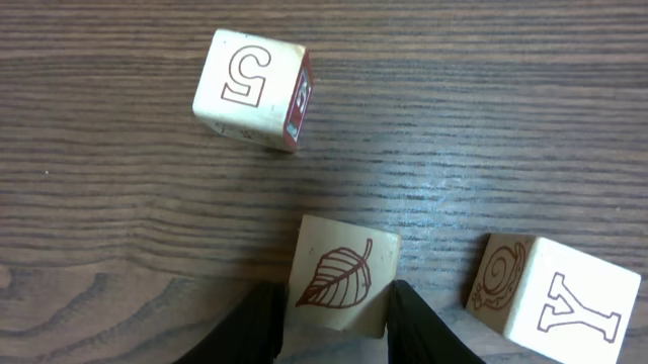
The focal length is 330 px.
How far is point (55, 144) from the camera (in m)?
0.138
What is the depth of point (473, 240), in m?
0.123
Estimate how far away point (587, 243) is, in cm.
12.1
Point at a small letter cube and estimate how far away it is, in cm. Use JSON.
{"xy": [345, 262], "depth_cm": 9.3}
